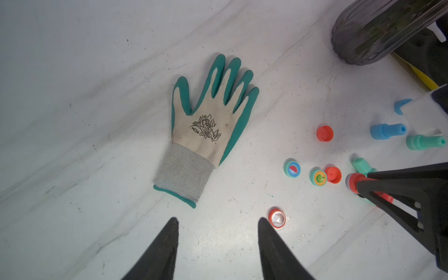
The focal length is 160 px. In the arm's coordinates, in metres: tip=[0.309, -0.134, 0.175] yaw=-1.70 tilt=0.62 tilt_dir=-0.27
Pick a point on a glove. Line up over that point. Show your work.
Glove: pixel (207, 128)
Going straight down, the gripper lands at: (210, 186)
Offset right in the picture: about -0.006 m
Offset up in the picture: about 0.085 m
Picture right, in the arm's axes = (cos(yaw), sin(yaw)) = (cos(-1.70), sin(-1.70)) = (-0.129, -0.992)
Picture up, in the arm's axes = (-sin(yaw), cos(yaw)) = (0.992, -0.129)
Move = offset right * picture right + offset up * picture up = -0.006 * (-0.129, -0.992) + 0.085 * (0.992, -0.129) = (0.085, -0.005) m
Target = tip + move = (0.309, -0.134) + (0.085, -0.005) = (0.394, -0.139) m
Length of the move = sqrt(0.085^2 + (-0.005)^2) = 0.085 m
Lined up before the move (within 0.02 m)? 0.085 >= 0.02, so no
